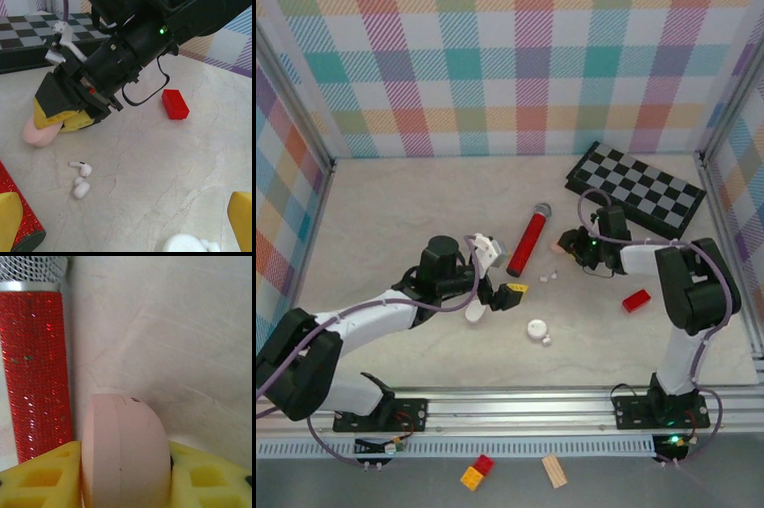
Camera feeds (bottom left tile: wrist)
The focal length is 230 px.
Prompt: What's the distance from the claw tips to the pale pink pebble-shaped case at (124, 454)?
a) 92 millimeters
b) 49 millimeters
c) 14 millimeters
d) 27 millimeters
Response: d

